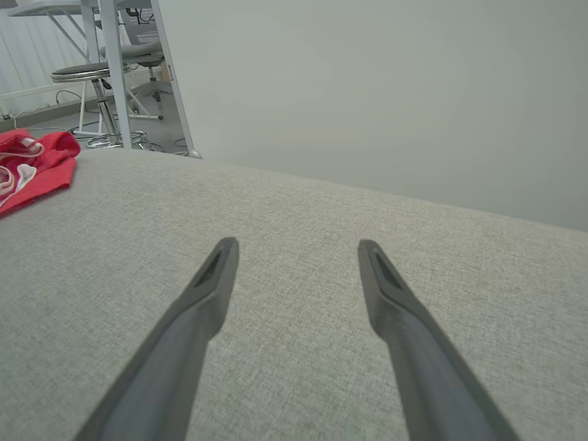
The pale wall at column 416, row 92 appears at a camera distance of 44.5 cm.
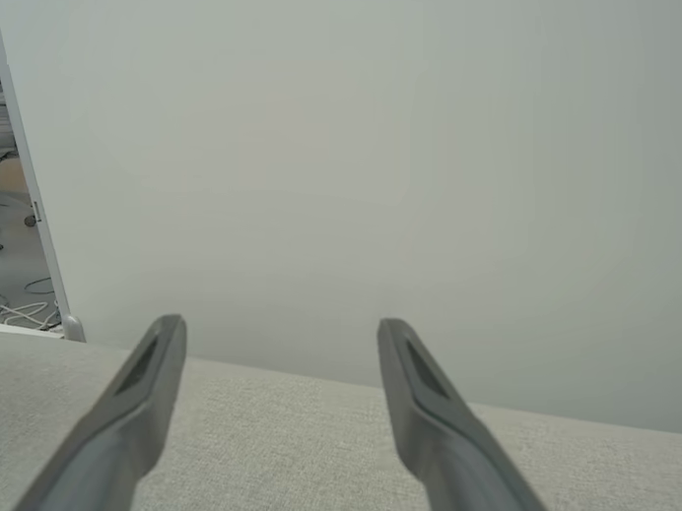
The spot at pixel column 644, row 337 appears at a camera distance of 54.2 cm.
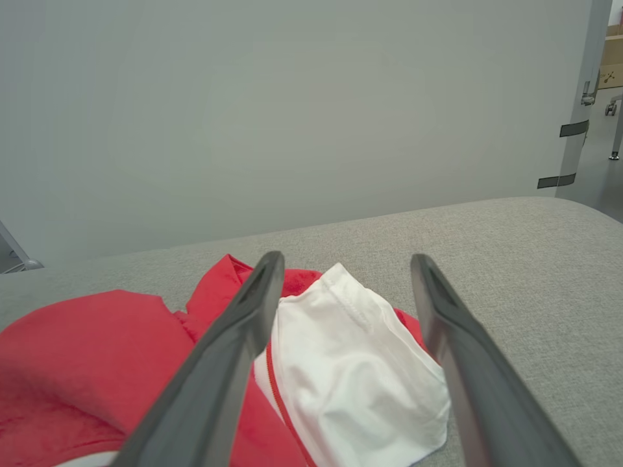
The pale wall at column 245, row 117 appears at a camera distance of 55.1 cm.
